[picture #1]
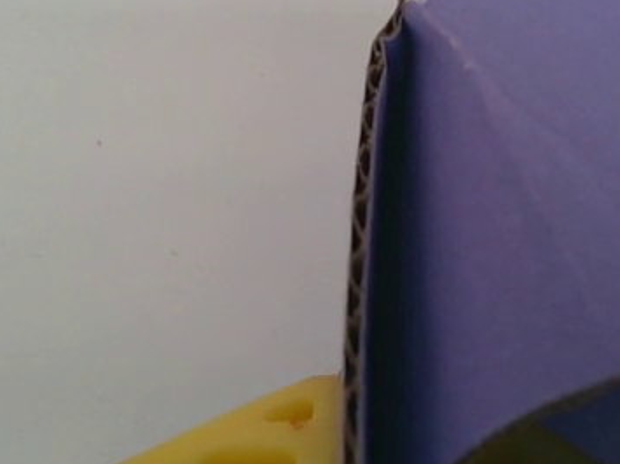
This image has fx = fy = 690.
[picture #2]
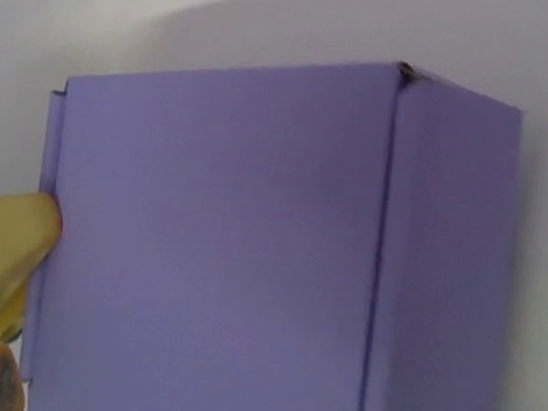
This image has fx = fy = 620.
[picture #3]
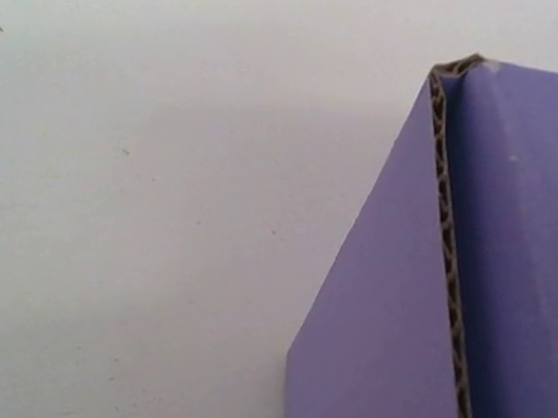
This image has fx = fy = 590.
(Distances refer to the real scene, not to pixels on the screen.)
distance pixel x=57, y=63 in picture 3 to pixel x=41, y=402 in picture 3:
10.5 centimeters.
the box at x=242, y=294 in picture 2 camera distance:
14.1 centimeters.
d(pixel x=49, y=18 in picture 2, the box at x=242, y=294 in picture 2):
21.9 centimeters.
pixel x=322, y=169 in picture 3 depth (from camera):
18.1 centimeters.
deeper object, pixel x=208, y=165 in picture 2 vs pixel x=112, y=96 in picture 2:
Pixel x=112, y=96 in picture 2.
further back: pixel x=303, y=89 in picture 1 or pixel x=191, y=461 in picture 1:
Pixel x=303, y=89 in picture 1.
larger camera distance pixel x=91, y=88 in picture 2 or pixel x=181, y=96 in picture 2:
Pixel x=91, y=88 in picture 2.
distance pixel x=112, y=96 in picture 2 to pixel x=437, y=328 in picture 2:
12.1 centimeters.
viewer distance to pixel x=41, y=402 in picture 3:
13.6 centimeters.
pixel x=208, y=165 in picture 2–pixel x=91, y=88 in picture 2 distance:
7.0 centimeters.
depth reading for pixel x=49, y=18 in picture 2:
30.0 centimeters.
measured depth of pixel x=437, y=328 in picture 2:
12.2 centimeters.
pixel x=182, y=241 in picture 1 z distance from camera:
27.1 centimeters.
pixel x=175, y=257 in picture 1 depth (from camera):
26.8 centimeters.
